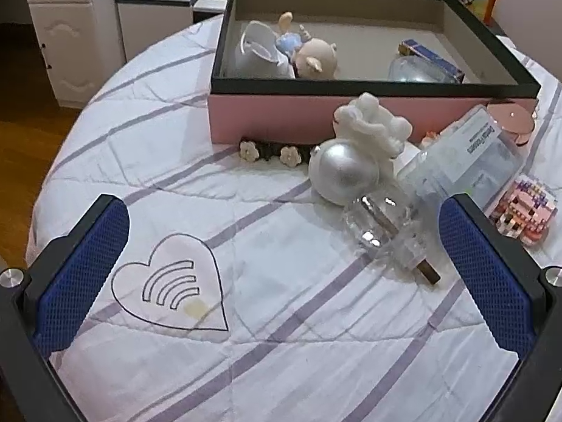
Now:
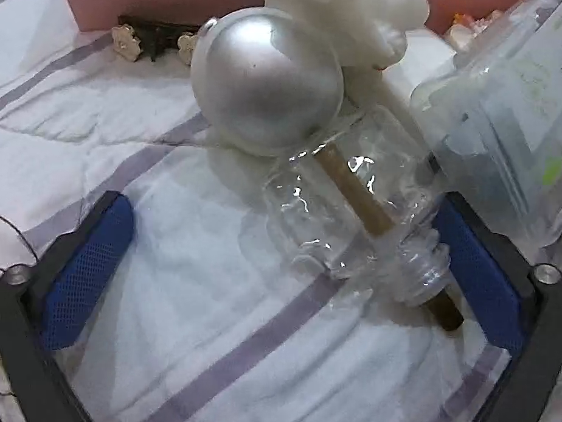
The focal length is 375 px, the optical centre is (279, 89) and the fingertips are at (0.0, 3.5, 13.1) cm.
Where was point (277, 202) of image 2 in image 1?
[348, 224]
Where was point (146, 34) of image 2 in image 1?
[263, 147]
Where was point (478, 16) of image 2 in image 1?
[438, 131]
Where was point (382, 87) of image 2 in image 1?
[389, 170]
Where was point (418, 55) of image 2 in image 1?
[407, 151]
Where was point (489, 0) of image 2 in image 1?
[445, 120]
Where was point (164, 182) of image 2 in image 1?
[281, 218]
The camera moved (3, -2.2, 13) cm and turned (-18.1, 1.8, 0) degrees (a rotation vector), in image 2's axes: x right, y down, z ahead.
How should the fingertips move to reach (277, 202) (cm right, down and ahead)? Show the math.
Same point in image 1: (348, 224)
Lens distortion: too large to triangulate
Depth by eye ≈ 11.1 cm
Right of the camera ≈ -0.1 cm
Down from the camera ≈ 3.5 cm
Offset = (right, down, depth) - fingertips = (-0.1, 3.5, 11.1) - (0.0, 3.5, 13.1) = (-0.1, 0.0, -2.0) cm
Between the fingers? yes
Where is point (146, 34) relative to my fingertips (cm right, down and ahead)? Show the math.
Same point in image 1: (263, 147)
Lens distortion: small
Without the rotation = (263, 147) rotated by (18.1, -1.8, 0) degrees = (251, 28)
Disparity in x = 251 - 146 = 105 px
Pixels from centre = 251 - 279 = -28 px
Depth = (focal length * move right - pixels from centre * move ahead) / disparity = (375 * 3 - (-28) * 13) / 105 = (1125 - (-364)) / 105 = 1489 / 105 = 14.2 cm
Right of the camera ≈ -5.2 cm
Down from the camera ≈ -2.2 cm
Offset = (right, down, depth) - fingertips = (-5.2, -2.2, 14.2) - (0.0, 3.5, 13.1) = (-5.2, -5.7, 1.1) cm
Between the fingers? no
